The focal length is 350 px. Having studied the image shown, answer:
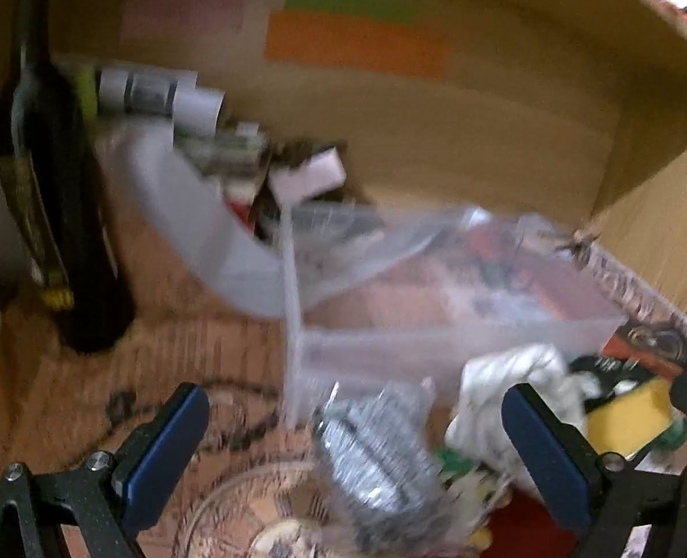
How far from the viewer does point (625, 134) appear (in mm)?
377

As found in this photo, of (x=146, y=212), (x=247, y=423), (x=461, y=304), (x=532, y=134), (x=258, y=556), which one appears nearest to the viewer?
(x=258, y=556)

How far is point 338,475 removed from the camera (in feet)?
0.43

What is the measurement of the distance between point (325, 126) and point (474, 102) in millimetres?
186

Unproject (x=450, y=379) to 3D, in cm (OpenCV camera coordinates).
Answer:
(6.4, 6.0, 20.0)

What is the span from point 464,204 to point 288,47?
0.995 feet

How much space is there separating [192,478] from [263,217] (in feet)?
0.82

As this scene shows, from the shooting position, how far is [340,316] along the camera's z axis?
29.0 centimetres

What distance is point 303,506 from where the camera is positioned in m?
0.15

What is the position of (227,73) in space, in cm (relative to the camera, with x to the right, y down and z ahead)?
(-13.0, -22.7, 32.8)

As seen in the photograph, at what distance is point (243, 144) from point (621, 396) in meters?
0.34

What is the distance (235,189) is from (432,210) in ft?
0.88

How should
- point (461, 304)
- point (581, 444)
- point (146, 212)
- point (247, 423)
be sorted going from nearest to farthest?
point (581, 444) < point (247, 423) < point (146, 212) < point (461, 304)

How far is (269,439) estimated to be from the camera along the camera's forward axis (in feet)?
0.62

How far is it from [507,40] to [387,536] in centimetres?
48.9

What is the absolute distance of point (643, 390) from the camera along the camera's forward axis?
0.465 feet

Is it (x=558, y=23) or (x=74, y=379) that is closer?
(x=74, y=379)

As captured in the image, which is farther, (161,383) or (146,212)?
(146,212)

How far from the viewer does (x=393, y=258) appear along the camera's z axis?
373 millimetres

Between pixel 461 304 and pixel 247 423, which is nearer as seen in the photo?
pixel 247 423

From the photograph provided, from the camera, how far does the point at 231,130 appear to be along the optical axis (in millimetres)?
314

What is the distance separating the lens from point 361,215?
29.4 centimetres

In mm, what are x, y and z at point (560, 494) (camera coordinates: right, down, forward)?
(52, 52, 62)
